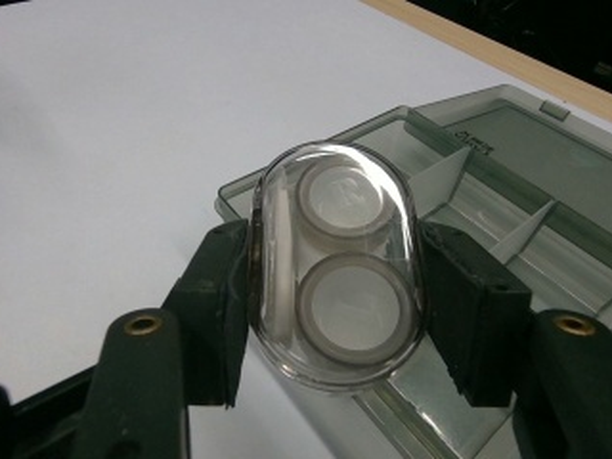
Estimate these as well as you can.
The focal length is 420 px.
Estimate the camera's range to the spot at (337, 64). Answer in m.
0.360 m
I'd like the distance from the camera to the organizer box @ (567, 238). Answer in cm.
20.4 cm
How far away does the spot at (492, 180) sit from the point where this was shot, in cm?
22.3 cm
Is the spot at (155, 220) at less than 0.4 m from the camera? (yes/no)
Yes
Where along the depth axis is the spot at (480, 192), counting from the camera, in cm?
23.4 cm
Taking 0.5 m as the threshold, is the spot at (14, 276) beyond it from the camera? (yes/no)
No
